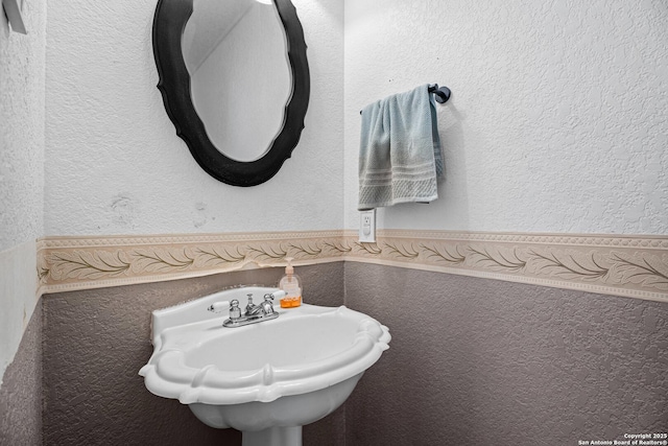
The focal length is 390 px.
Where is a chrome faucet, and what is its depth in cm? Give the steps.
Pixel: (249, 310)
Edge pixels: (209, 310), (284, 296)
Size in pixels = √((284 − 209)² + (310 − 296)²) = 76 px
True size ≈ 22.9 cm
Depth = focal length × true size ÷ size in pixels = 390 × 22.9 ÷ 76 = 117.5 cm
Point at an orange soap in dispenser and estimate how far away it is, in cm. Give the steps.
Pixel: (290, 287)
Edge pixels: (289, 257), (291, 307)
Size in pixels = √((291 − 289)² + (307 − 257)²) = 50 px
True size ≈ 17.1 cm
Depth = focal length × true size ÷ size in pixels = 390 × 17.1 ÷ 50 = 133.4 cm
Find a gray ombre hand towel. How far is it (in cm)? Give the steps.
Pixel: (400, 150)
Edge pixels: (388, 205), (412, 90)
Size in pixels = √((412 − 388)² + (205 − 90)²) = 117 px
True size ≈ 39.1 cm
Depth = focal length × true size ÷ size in pixels = 390 × 39.1 ÷ 117 = 130.3 cm
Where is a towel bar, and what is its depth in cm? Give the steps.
Pixel: (437, 93)
Edge pixels: (359, 111), (450, 91)
Size in pixels = √((450 − 359)² + (111 − 91)²) = 93 px
True size ≈ 29.9 cm
Depth = focal length × true size ÷ size in pixels = 390 × 29.9 ÷ 93 = 125.4 cm
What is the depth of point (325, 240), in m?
1.56
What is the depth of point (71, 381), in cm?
103.3
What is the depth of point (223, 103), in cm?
128.4
